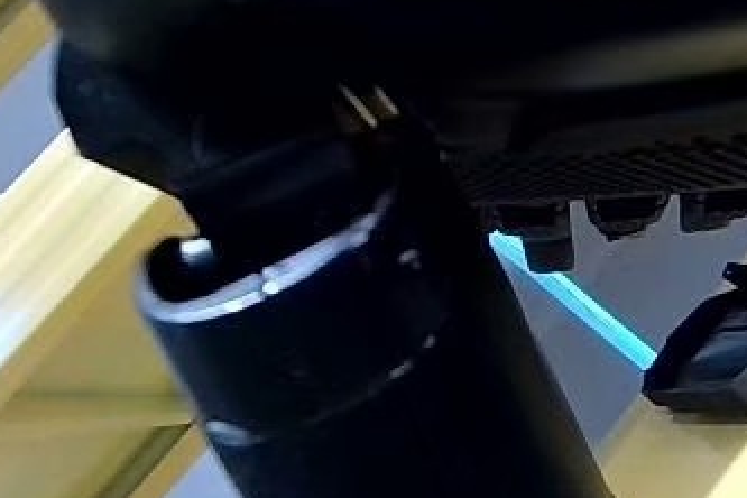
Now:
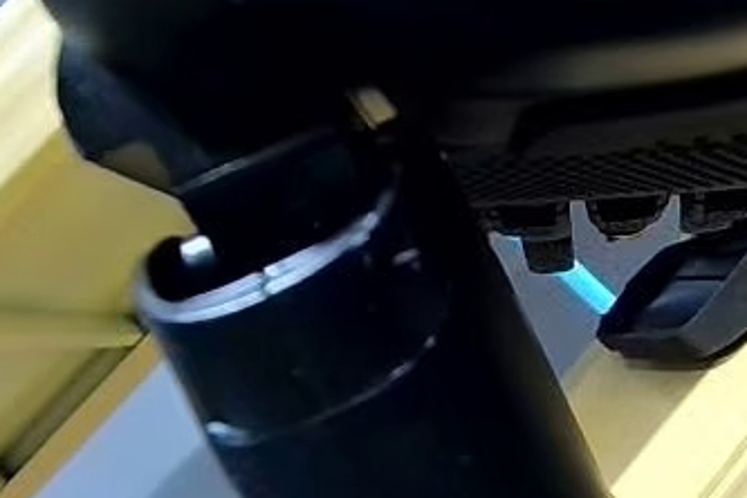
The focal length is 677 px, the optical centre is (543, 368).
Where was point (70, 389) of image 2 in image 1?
[129, 468]
